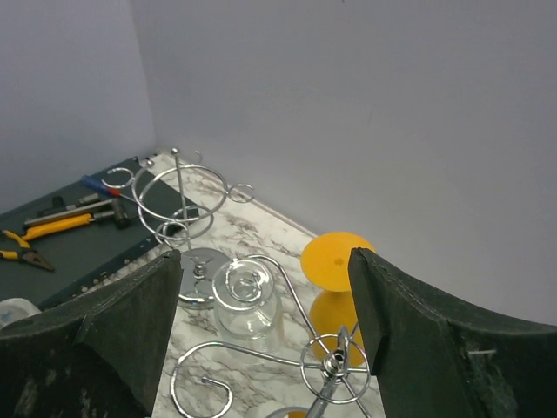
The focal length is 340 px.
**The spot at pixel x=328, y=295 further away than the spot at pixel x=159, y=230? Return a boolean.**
false

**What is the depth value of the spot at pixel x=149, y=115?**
Relative to the camera, the spot at pixel x=149, y=115 sits at a depth of 40.0 in.

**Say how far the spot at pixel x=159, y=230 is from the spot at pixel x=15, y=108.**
The actual distance between the spot at pixel x=159, y=230 and the spot at pixel x=15, y=108 is close to 15.9 in.

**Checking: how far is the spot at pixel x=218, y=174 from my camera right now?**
From the lens, the spot at pixel x=218, y=174 is about 37.3 in away.

